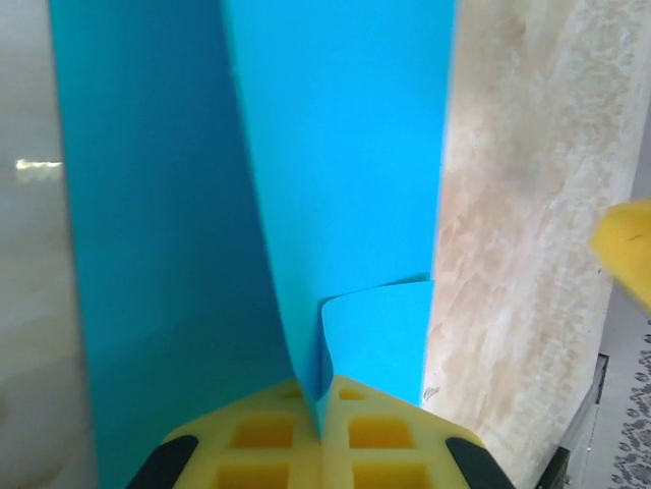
Looking at pixel (559, 419) and pixel (426, 429), what sits nearer the lens is pixel (426, 429).
Taking depth into account, pixel (559, 419) and pixel (540, 175) are three hundred fourteen millimetres apart.
As far as I can tell, pixel (272, 273) is ninety-three millimetres from the camera.
